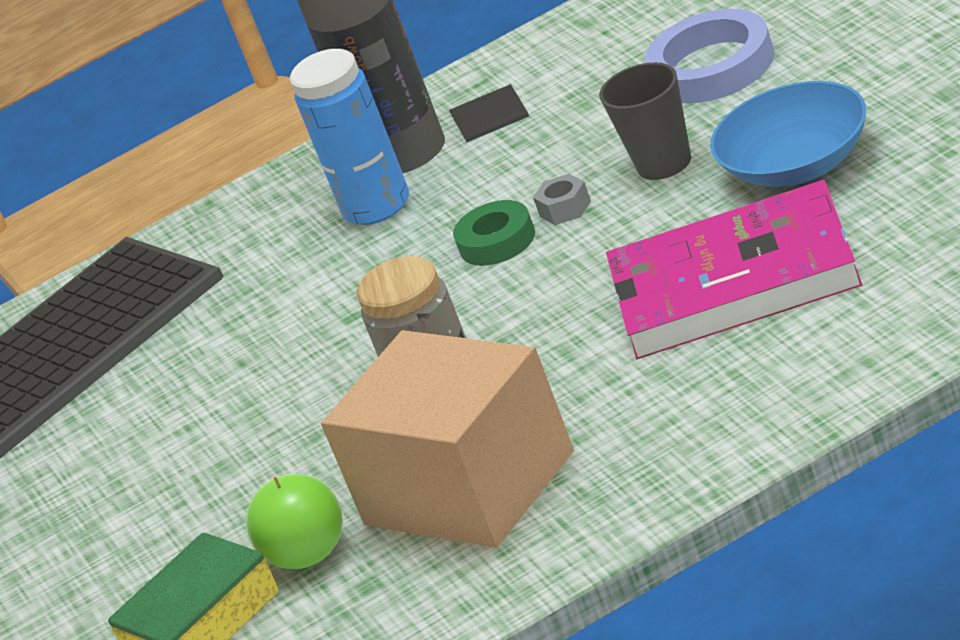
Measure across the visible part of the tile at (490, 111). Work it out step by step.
Actual size ≈ 5.8 cm
Opposite edges: (457, 126), (519, 100)
Size in the image = √((519 - 457)² + (126 - 100)²) = 67 px
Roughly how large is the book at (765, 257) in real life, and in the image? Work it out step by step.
Actual size ≈ 18.1 cm
Opposite edges: (620, 305), (844, 232)
Size in the image = √((844 - 620)² + (305 - 232)²) = 236 px
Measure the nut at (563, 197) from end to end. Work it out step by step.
Actual size ≈ 4.4 cm
Opposite edges: (536, 207), (587, 190)
Size in the image = √((587 - 536)² + (207 - 190)²) = 54 px
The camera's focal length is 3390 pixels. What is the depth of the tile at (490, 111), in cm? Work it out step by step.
Depth = focal length · actual size / size in the image = 3390 · 5.8 / 67 = 293.5 cm
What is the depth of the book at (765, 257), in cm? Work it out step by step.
Depth = focal length · actual size / size in the image = 3390 · 18.1 / 236 = 260.0 cm
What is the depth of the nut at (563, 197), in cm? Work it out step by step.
Depth = focal length · actual size / size in the image = 3390 · 4.4 / 54 = 276.2 cm
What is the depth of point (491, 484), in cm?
243.4
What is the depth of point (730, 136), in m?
2.754
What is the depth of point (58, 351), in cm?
282.8
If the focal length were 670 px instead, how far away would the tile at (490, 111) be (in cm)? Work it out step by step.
Depth = focal length · actual size / size in the image = 670 · 5.8 / 67 = 58.0 cm
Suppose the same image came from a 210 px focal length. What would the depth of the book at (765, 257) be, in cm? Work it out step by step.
Depth = focal length · actual size / size in the image = 210 · 18.1 / 236 = 16.1 cm
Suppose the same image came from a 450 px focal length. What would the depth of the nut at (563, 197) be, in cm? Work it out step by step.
Depth = focal length · actual size / size in the image = 450 · 4.4 / 54 = 36.7 cm
